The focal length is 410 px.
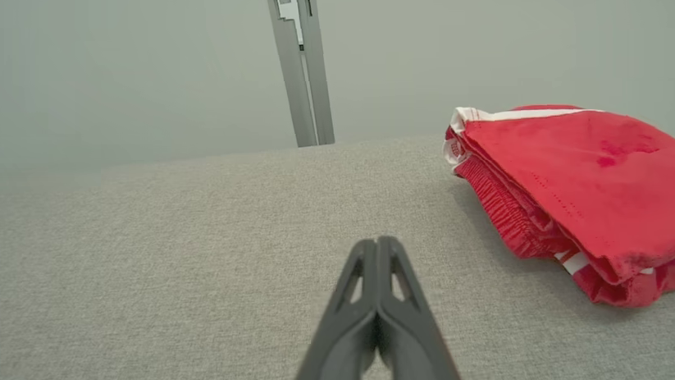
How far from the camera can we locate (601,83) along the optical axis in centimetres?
70.1

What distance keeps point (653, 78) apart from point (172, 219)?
0.810m

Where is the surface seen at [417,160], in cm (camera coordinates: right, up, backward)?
(8.2, 3.0, -41.3)

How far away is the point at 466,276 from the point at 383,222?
83 millimetres

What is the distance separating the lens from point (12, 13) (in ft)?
2.300

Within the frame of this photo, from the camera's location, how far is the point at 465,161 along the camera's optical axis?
29.9cm

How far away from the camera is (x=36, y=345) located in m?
0.247

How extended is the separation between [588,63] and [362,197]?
1.908 ft

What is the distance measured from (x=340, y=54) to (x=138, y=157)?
44.7cm

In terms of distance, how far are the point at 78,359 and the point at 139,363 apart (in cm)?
4.1

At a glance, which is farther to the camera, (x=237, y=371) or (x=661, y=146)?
(x=661, y=146)

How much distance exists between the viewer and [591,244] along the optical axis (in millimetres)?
195

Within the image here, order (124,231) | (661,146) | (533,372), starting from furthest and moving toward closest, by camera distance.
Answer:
1. (124,231)
2. (661,146)
3. (533,372)

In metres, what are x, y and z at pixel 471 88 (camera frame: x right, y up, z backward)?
(0.242, 0.183, -0.728)

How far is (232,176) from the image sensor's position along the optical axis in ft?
1.402

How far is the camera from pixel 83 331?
0.827 feet

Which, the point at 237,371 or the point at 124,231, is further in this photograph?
the point at 124,231

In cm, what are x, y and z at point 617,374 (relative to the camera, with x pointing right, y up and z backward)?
(14.2, -9.4, -18.8)

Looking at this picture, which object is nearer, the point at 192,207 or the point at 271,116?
the point at 192,207

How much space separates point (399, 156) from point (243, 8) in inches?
16.78

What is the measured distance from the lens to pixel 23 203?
425 mm

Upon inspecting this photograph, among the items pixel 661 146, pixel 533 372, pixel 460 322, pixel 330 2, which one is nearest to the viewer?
pixel 533 372

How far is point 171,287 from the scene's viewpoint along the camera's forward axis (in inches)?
10.84
